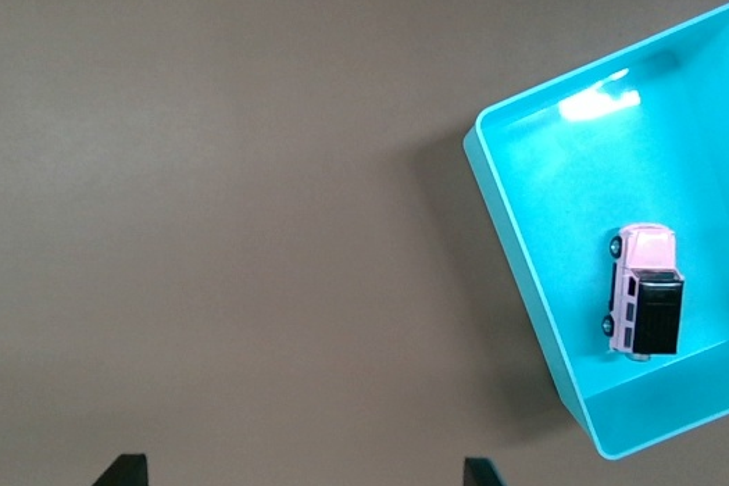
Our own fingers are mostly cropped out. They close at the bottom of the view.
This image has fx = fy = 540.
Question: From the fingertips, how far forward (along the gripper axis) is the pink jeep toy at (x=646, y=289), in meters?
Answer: Approximately 0.326 m

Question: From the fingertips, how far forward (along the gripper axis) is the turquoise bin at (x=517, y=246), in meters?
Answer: Approximately 0.306 m

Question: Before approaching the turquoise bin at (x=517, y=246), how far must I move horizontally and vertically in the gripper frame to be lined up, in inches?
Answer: Right by 6.4 in / up by 1.9 in

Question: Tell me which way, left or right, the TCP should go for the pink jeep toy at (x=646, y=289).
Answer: Right

